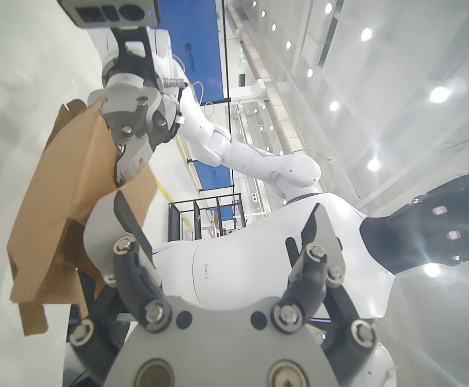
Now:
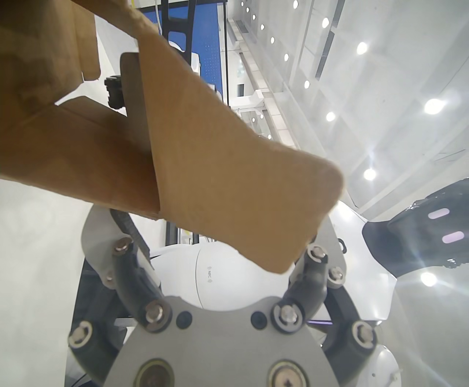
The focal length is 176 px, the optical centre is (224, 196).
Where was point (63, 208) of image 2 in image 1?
hidden
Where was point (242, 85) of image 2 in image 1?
[243, 75]
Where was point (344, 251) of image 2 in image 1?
[341, 249]
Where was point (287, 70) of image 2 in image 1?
[290, 58]
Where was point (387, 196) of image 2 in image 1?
[391, 188]
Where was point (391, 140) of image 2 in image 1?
[396, 130]
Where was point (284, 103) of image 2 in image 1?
[286, 93]
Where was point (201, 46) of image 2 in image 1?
[200, 35]
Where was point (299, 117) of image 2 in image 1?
[302, 107]
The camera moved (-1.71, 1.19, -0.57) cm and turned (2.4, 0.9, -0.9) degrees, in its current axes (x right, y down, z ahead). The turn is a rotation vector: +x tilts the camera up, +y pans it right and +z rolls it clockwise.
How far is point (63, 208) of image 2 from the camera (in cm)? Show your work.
Match in image 1: hidden, so can't triangulate
Estimated depth ≈ 27.3 cm
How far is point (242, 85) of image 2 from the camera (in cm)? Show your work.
Match in image 1: (243, 75)
Lens distortion: small
With the camera's turn undone = (243, 75) rotated by (-2.4, -0.9, 0.9) degrees = (242, 86)
Parallax in y = 86 - 85 = 1 px, too small to triangulate
Estimated depth ≈ 594.3 cm
